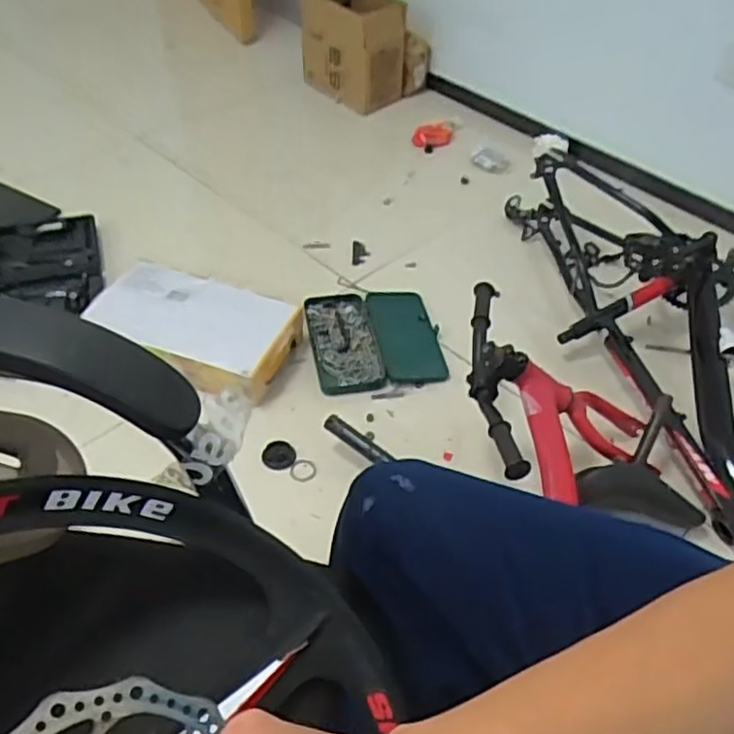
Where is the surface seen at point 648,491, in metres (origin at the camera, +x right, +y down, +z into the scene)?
(0.437, 0.194, 1.058)

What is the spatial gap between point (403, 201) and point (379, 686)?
4.586ft

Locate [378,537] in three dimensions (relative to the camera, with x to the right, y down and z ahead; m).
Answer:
(0.009, 0.130, 0.524)

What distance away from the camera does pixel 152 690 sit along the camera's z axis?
35.0cm

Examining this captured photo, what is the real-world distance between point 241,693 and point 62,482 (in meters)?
0.17

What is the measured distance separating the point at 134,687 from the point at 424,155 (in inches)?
65.20

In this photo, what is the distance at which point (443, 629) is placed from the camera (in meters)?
0.51

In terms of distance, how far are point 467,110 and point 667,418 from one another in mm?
1140

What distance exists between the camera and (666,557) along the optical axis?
50.9cm

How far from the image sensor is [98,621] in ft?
1.74

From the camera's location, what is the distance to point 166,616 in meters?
0.53

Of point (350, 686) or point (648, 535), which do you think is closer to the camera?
point (350, 686)

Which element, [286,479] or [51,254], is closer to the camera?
[286,479]

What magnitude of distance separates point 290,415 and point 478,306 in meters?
0.37

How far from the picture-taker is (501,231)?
163.9 cm

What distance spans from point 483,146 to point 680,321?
0.72m

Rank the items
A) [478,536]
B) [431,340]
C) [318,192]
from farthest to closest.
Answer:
[318,192]
[431,340]
[478,536]

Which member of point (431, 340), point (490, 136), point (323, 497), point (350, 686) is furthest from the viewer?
point (490, 136)

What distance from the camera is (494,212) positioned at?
1.67 metres

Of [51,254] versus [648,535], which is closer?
[648,535]

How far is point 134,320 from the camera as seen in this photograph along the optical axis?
1.28 meters

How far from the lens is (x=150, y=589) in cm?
54.1

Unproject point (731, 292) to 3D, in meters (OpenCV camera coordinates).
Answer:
(0.766, -0.155, 1.456)
